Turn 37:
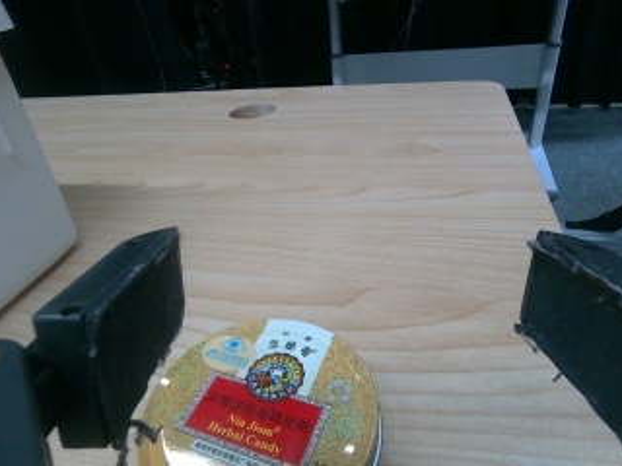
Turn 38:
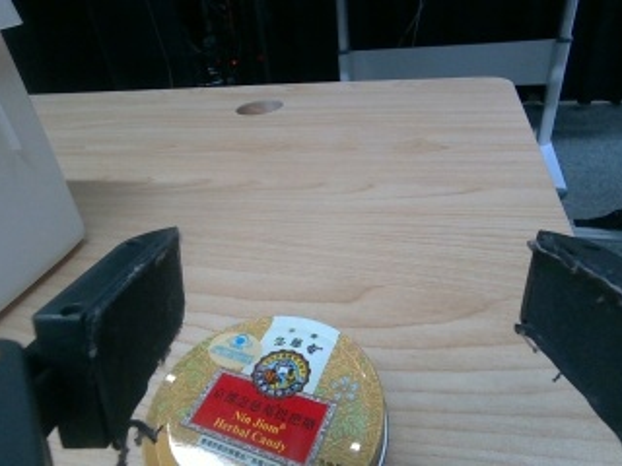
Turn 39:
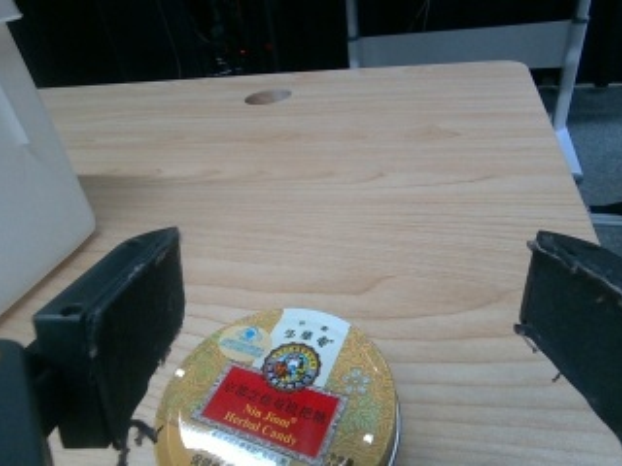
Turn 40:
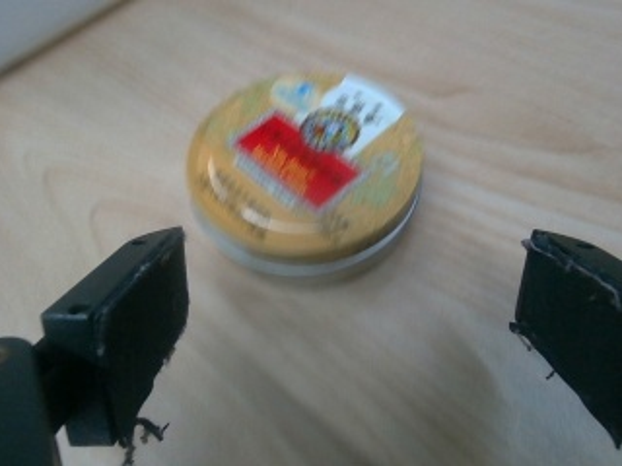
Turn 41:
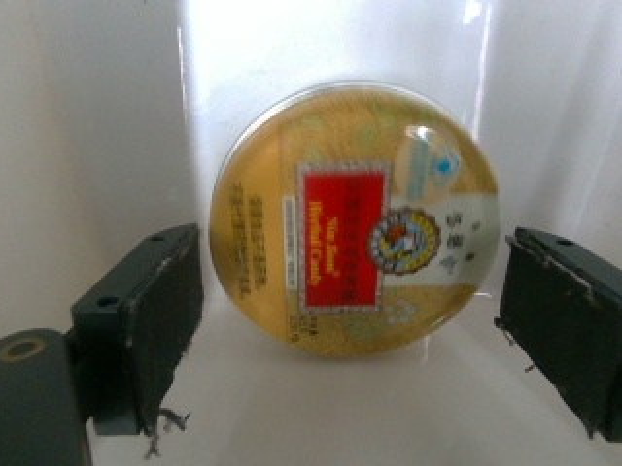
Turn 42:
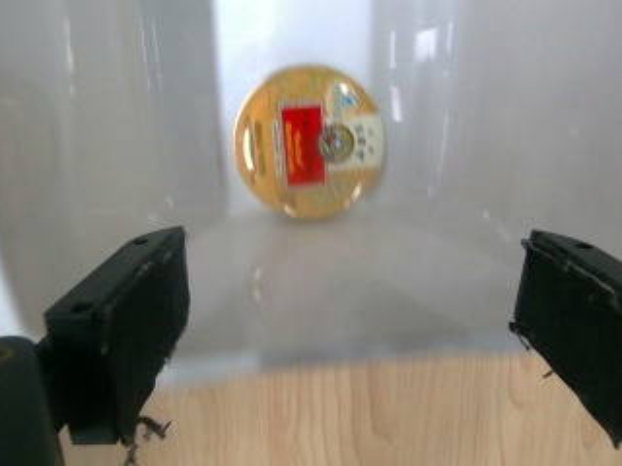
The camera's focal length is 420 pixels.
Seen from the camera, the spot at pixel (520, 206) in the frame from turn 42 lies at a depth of 9.8 inches.
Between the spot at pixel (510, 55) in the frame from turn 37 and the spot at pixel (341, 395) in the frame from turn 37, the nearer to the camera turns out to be the spot at pixel (341, 395) in the frame from turn 37.
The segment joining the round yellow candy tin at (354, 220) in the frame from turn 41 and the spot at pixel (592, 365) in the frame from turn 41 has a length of 2.1 inches.
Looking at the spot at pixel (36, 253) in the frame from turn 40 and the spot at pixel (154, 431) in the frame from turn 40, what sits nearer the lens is the spot at pixel (154, 431) in the frame from turn 40.
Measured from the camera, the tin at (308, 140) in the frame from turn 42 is 7.8 inches away.
